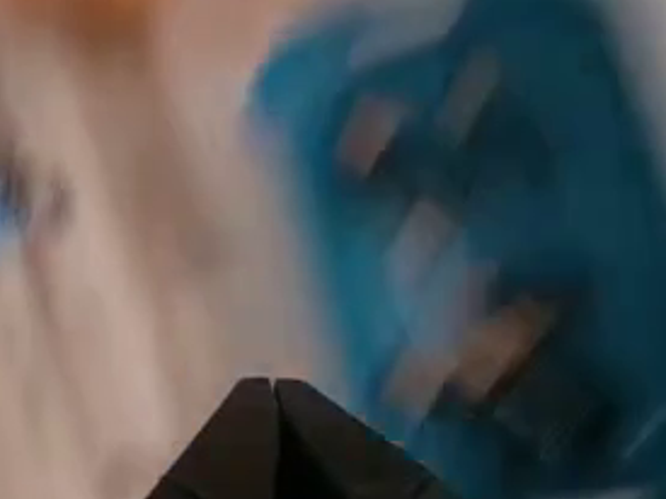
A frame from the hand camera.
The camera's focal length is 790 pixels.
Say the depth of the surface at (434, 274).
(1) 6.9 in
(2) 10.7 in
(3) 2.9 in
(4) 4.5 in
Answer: (2)
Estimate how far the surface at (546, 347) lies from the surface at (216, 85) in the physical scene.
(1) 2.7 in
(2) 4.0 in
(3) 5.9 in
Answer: (3)
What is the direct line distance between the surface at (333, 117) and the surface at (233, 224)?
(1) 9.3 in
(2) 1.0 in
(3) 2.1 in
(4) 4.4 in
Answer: (3)
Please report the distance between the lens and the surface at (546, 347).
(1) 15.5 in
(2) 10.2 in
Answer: (2)
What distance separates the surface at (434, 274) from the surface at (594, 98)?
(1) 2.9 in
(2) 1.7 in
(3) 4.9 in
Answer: (1)
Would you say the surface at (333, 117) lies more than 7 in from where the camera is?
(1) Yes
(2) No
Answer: (1)
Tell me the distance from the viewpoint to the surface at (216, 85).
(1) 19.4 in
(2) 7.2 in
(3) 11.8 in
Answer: (3)
